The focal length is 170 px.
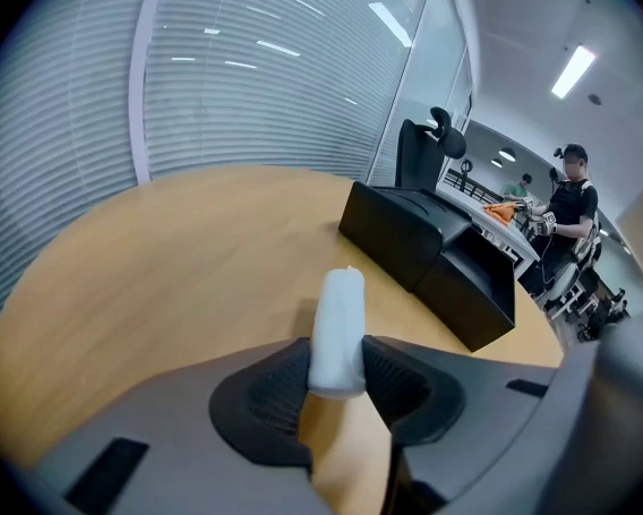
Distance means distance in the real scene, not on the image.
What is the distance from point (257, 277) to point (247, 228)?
91mm

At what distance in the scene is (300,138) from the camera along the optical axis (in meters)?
0.555

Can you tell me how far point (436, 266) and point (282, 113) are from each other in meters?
0.607

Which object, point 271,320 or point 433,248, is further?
point 433,248

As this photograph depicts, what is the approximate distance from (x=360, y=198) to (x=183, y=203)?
0.282m

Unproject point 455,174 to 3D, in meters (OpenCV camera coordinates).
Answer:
(2.962, -1.853, 2.960)

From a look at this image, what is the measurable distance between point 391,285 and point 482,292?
0.098 m

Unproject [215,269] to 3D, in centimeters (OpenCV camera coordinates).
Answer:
(-10.6, 1.3, 15.8)

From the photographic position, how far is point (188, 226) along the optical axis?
0.648ft

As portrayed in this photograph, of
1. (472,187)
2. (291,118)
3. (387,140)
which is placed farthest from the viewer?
(472,187)

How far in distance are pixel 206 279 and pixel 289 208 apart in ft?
0.595

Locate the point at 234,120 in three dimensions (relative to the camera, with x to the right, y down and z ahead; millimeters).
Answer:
(-247, -380, 377)

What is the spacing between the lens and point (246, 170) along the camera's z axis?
1.389ft

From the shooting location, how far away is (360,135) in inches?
29.08

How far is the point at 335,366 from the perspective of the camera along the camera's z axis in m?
0.086

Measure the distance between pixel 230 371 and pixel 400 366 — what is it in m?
0.067

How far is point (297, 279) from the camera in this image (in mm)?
173

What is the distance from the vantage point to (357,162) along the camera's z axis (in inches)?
33.77

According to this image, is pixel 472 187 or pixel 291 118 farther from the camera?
pixel 472 187

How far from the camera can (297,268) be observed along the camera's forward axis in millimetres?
184

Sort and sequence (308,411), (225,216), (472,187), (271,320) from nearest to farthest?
(308,411) → (271,320) → (225,216) → (472,187)

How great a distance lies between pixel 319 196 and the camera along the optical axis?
1.191 feet
